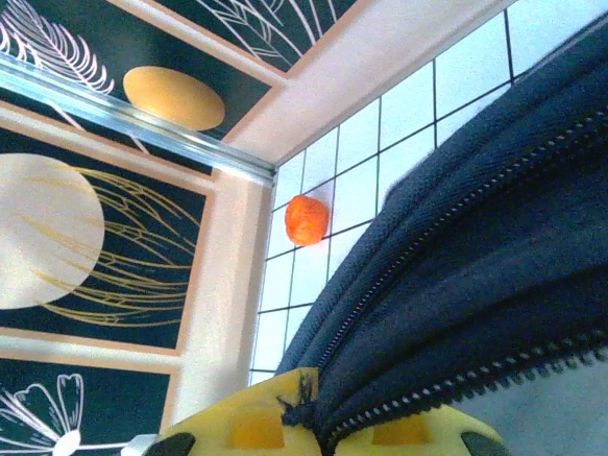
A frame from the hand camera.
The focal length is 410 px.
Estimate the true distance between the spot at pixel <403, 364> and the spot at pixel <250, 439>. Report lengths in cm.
Roughly 3.1cm in a straight line.
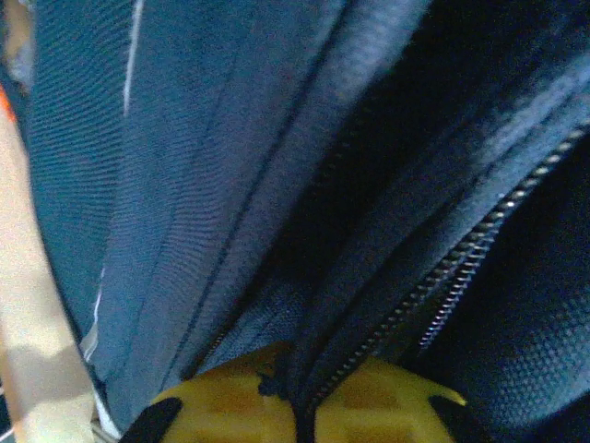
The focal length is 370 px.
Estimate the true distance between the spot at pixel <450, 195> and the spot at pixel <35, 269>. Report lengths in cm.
Roughly 80.6cm in a straight line.
